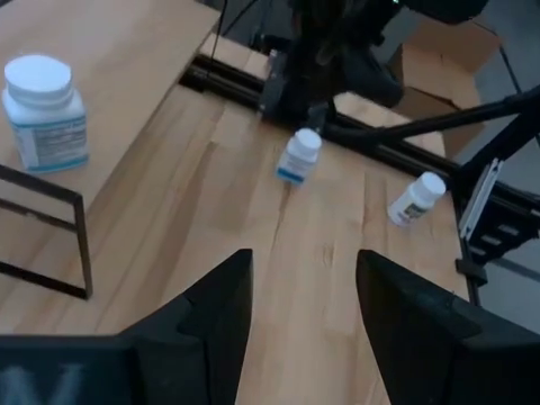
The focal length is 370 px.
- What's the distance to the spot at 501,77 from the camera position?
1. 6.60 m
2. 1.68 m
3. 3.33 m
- 3. 3.33 m
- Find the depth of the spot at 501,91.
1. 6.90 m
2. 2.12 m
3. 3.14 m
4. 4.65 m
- 3. 3.14 m
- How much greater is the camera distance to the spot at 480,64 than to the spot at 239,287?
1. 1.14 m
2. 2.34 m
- 2. 2.34 m
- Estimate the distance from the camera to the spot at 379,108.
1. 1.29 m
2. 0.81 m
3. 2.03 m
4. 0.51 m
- 2. 0.81 m
